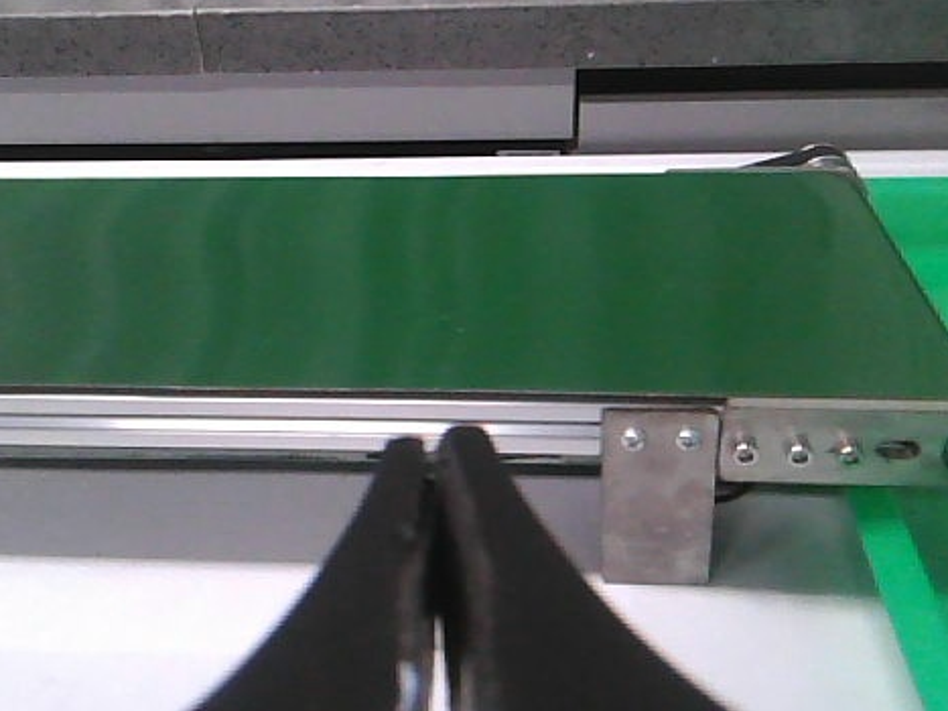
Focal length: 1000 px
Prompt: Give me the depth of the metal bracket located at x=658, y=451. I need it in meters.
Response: ~0.298 m

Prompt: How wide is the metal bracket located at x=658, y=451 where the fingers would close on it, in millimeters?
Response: ~32 mm

